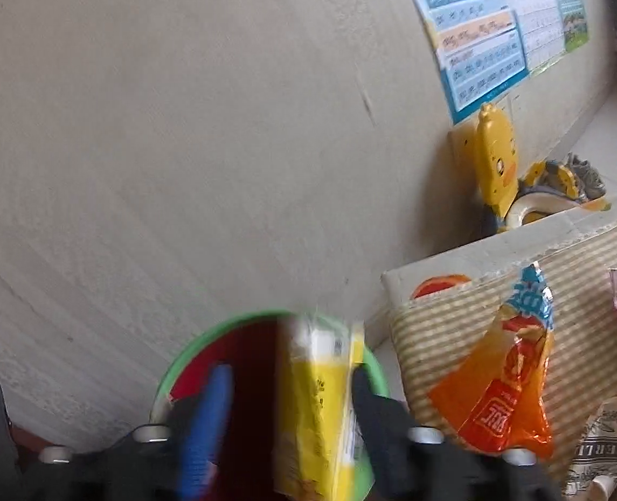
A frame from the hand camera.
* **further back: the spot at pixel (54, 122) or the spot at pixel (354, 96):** The spot at pixel (354, 96)
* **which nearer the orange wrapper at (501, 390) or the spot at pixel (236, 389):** The orange wrapper at (501, 390)
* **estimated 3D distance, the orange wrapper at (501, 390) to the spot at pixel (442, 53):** 23.4 inches
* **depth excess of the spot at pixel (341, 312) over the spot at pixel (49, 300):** 12.2 inches
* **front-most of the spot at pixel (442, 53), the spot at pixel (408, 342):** The spot at pixel (408, 342)
